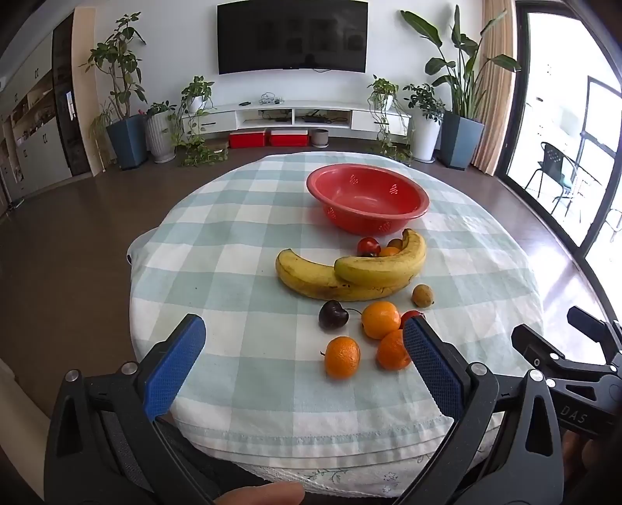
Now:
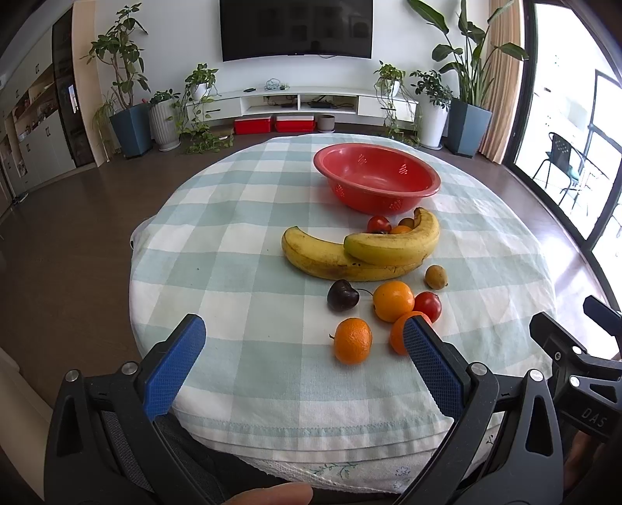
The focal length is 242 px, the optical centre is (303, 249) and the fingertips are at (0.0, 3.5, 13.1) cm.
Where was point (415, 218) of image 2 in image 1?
[404, 239]
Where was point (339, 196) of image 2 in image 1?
[330, 218]
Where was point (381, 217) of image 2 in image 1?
[370, 239]
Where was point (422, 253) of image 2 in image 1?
[408, 274]
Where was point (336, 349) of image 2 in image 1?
[327, 365]
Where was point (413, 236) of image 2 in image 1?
[399, 259]
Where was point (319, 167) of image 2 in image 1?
[311, 189]
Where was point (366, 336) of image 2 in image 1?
[355, 352]
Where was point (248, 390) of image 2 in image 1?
[246, 403]
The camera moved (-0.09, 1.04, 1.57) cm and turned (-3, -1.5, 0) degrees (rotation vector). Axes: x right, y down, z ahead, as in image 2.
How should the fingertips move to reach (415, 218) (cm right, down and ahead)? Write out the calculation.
In image 1: (404, 239)
Lens distortion: small
With the camera's turn undone = (404, 239) rotated by (3, 1.5, 0) degrees = (412, 226)
Shift in y = 226 - 218 = 8 px, too small to triangulate
Depth by eye ≈ 27.5 cm
Right of the camera ≈ 13.9 cm
Down from the camera ≈ -3.9 cm
Offset = (right, down, depth) - fingertips = (13.9, -3.9, 27.5) - (0.0, 3.5, 13.1) = (13.9, -7.4, 14.4) cm
Between the fingers? no
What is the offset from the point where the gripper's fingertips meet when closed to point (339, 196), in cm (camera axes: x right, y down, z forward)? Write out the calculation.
In image 1: (330, 218)
Lens distortion: small
With the camera's turn undone = (330, 218) rotated by (3, 1.5, 0) degrees = (337, 205)
Shift in y = 205 - 196 = 9 px, too small to triangulate
Depth by eye ≈ 34.1 cm
Right of the camera ≈ 5.1 cm
Down from the camera ≈ -7.7 cm
Offset = (right, down, depth) - fingertips = (5.1, -7.7, 34.1) - (0.0, 3.5, 13.1) = (5.1, -11.2, 21.0) cm
Between the fingers? no
